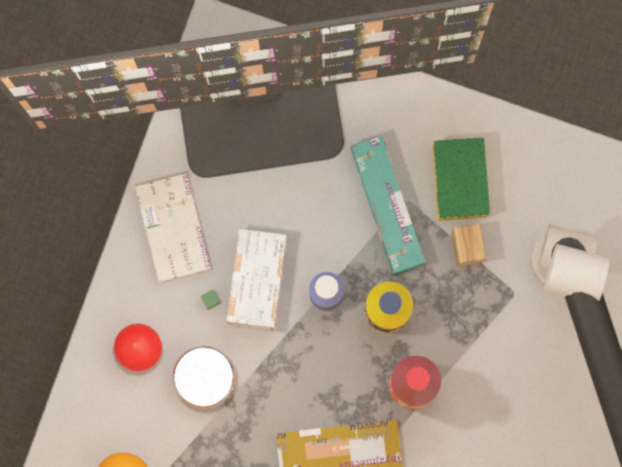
> What's the camera depth reading for the box at <173, 228>?
9.7 ft
> Under 5 ft from the camera, the surface at <138, 462>? Write 1 for yes and 0 for no.
0
> Estimate depth: the bottle at <414, 382>.
9.1 ft
